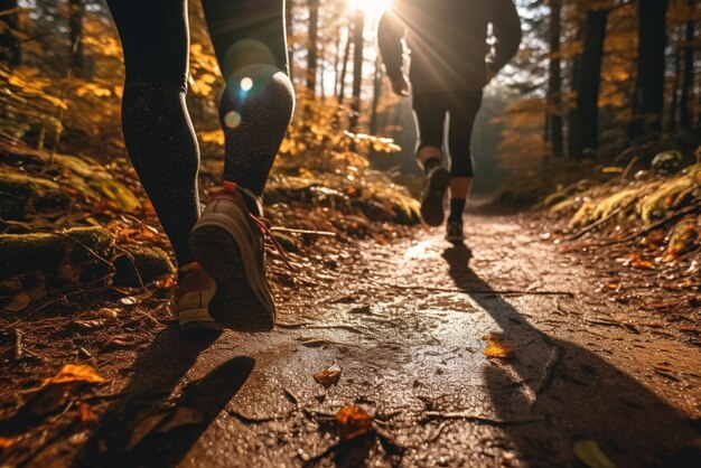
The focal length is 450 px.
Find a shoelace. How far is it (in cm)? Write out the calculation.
Location: (271, 240)
Endpoints: (253, 214), (292, 270)
Size in the image = √((292 - 253)² + (270 - 214)²) = 68 px
Physical size ≈ 12.8 cm
Depth = focal length × physical size / size in the image = 450 × 12.8 / 68 = 84.7 cm
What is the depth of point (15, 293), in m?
0.88
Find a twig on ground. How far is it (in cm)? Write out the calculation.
Location: (478, 291)
Endpoints: (377, 282), (572, 293)
Size in the image = √((572 - 377)² + (293 - 282)²) = 195 px
Physical size ≈ 50.3 cm
Depth = focal length × physical size / size in the image = 450 × 50.3 / 195 = 116.1 cm
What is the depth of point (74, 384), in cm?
66.9
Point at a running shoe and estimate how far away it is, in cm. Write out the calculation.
Location: (235, 261)
Endpoints: (225, 183), (250, 330)
Size in the image = √((250 - 225)² + (330 - 183)²) = 149 px
Physical size ≈ 23.8 cm
Depth = focal length × physical size / size in the image = 450 × 23.8 / 149 = 71.9 cm
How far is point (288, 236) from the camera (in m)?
1.47
